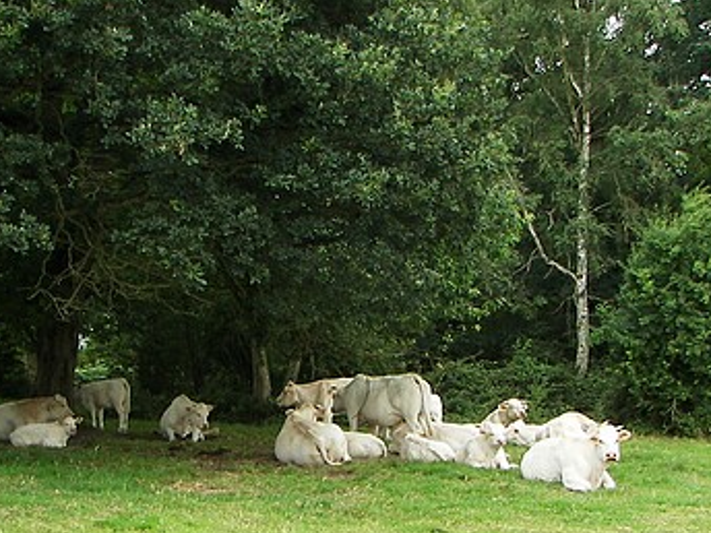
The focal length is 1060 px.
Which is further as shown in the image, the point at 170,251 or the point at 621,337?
the point at 621,337

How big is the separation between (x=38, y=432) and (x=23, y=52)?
6.09m

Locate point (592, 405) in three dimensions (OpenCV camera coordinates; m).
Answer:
(5.12, 3.05, 23.50)

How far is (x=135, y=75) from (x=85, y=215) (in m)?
2.63

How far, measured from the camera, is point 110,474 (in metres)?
13.4

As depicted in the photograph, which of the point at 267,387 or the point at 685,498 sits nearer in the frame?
the point at 685,498

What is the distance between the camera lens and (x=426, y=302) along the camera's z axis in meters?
16.3

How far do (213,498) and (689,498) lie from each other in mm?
5435

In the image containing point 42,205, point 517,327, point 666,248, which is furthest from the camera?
point 517,327

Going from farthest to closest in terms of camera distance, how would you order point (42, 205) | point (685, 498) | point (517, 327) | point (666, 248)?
point (517, 327), point (666, 248), point (42, 205), point (685, 498)

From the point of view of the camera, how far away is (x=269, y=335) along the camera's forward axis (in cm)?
2239

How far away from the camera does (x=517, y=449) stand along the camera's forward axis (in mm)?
17200

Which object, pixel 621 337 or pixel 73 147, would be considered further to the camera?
pixel 621 337

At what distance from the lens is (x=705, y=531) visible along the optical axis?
10348 millimetres

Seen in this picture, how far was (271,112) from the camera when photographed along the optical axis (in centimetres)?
1415

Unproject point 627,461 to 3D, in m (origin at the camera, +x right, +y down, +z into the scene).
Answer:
(4.03, 2.92, 16.13)

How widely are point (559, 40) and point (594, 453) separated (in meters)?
16.3

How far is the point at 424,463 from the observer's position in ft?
49.9

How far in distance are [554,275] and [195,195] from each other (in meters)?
17.4

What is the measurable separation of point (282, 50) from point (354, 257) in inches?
110

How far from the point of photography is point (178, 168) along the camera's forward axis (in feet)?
42.5

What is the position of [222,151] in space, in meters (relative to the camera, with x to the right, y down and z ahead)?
(-1.79, -1.53, 14.12)

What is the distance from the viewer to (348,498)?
1199cm
